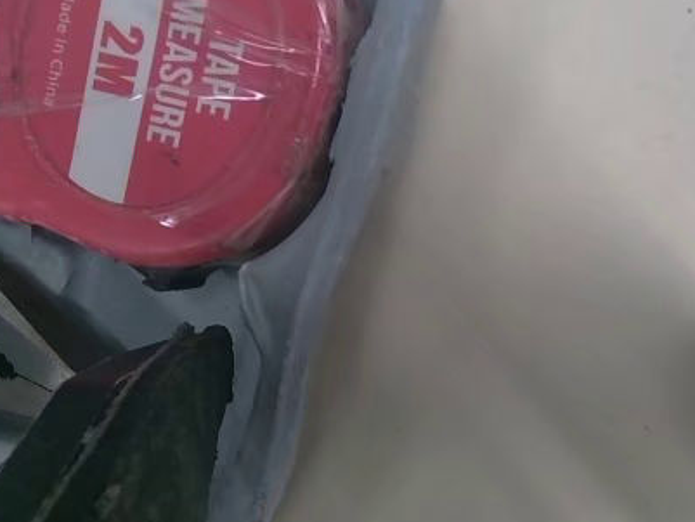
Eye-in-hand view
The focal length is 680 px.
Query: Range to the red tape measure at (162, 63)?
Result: 9.0 cm
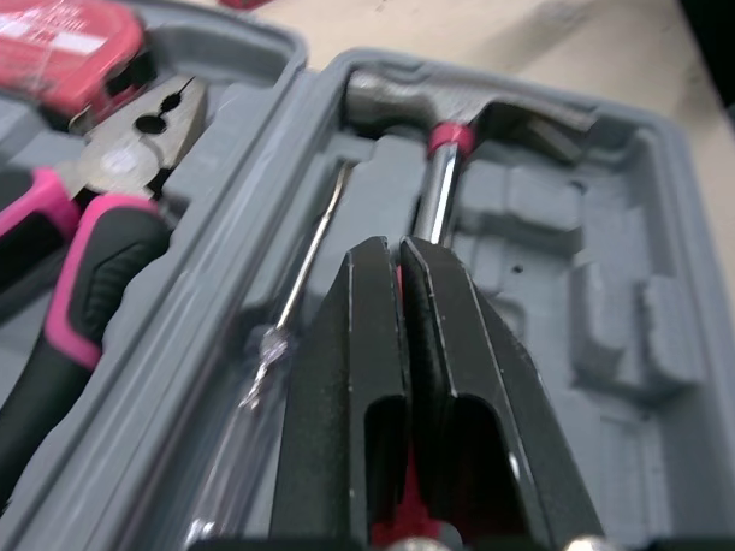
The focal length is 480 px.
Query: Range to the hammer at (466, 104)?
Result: 14.9 cm
